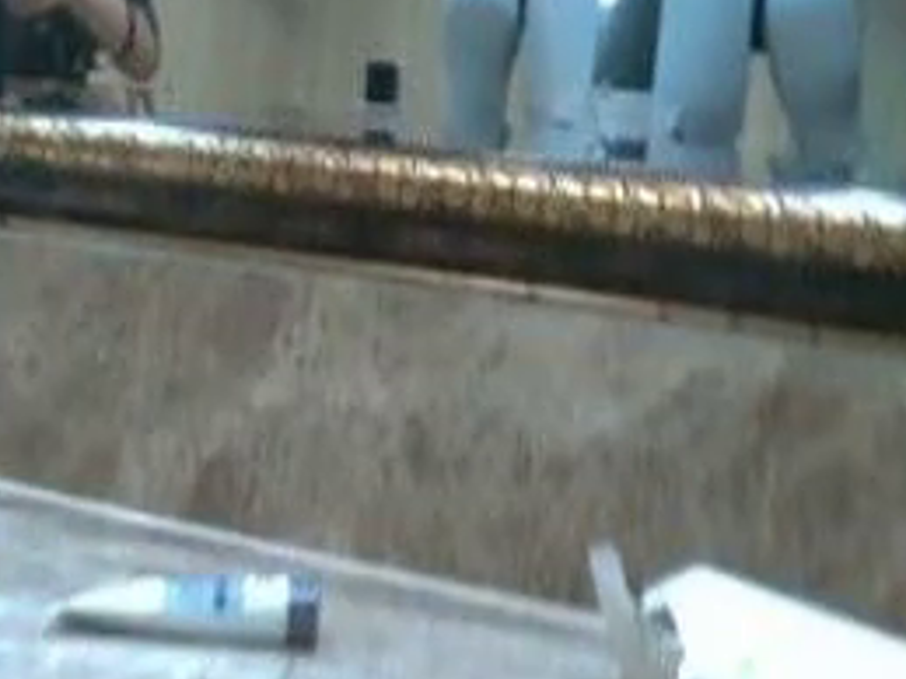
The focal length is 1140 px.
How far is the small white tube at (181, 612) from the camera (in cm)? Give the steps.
Real size ≈ 11.4 cm
Endpoints: (57, 612), (320, 612)
Size in pixels = 320 - 57 = 263 px
Distance from the camera = focal length · real size / size in pixels = 1140 · 11.4 / 263 = 49.4 cm
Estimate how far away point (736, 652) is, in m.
0.46
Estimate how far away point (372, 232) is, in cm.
64.4
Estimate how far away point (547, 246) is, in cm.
61.0
